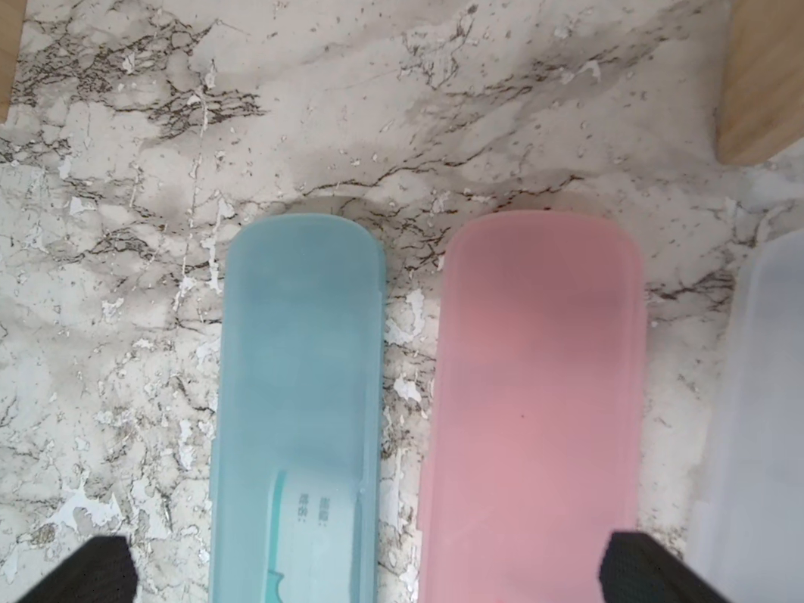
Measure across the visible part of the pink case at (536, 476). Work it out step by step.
Real size: about 7.9 cm
Endpoints: (424, 471), (636, 482)
Apparent size = sqrt((636 - 424)^2 + (482 - 471)^2) = 212 px
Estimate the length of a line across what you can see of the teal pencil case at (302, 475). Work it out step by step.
Real size: about 7.7 cm
Endpoints: (211, 473), (377, 478)
Apparent size = sqrt((377 - 211)^2 + (478 - 473)^2) = 166 px
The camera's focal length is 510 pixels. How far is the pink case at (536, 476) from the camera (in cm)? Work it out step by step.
Distance from the camera = focal length * real size / apparent size = 510 * 7.9 / 212 = 19.0 cm
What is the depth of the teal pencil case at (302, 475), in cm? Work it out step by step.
Distance from the camera = focal length * real size / apparent size = 510 * 7.7 / 166 = 23.7 cm
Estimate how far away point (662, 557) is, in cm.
8.7
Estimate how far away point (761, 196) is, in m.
0.191
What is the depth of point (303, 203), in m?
0.248
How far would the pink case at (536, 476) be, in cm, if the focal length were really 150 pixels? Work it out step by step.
Distance from the camera = focal length * real size / apparent size = 150 * 7.9 / 212 = 5.6 cm
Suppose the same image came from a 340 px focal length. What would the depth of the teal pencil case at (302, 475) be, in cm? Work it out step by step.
Distance from the camera = focal length * real size / apparent size = 340 * 7.7 / 166 = 15.8 cm
